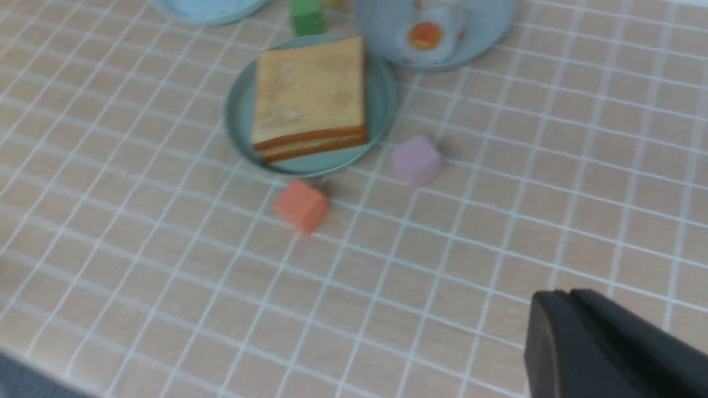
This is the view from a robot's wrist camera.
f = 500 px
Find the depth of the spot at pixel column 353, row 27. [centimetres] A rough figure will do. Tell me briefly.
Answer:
The spot at pixel column 353, row 27 has a depth from the camera of 61 cm.
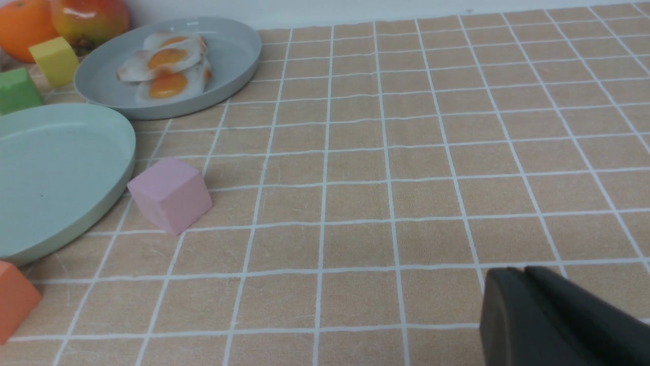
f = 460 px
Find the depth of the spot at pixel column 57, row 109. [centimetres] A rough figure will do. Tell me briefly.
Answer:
The spot at pixel column 57, row 109 has a depth from the camera of 42 cm.
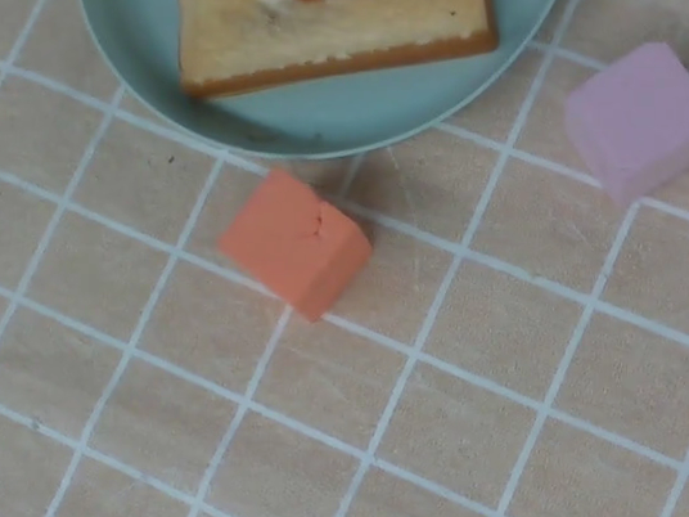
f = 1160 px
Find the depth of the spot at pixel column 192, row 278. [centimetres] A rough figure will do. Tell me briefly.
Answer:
The spot at pixel column 192, row 278 has a depth from the camera of 43 cm.
